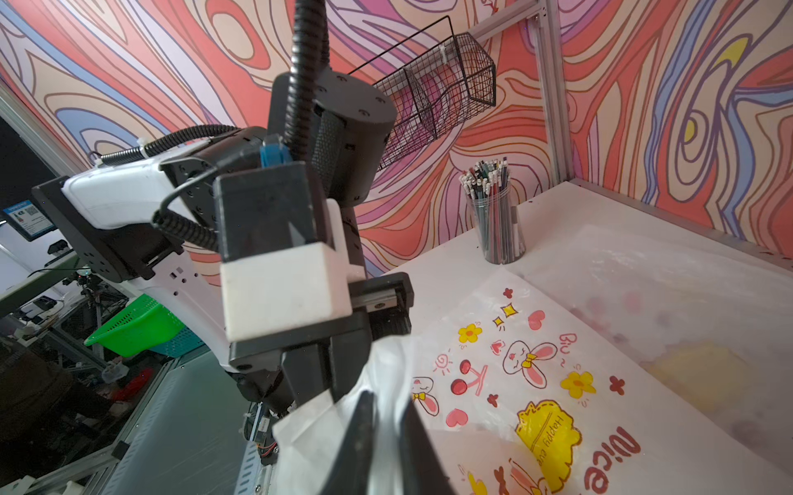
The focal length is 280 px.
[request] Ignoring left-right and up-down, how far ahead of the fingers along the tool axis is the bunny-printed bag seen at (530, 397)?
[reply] About 179 millimeters.
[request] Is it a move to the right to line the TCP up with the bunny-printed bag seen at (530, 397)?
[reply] yep
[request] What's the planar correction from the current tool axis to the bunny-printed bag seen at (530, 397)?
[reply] 189 millimeters to the right; 236 millimeters down.
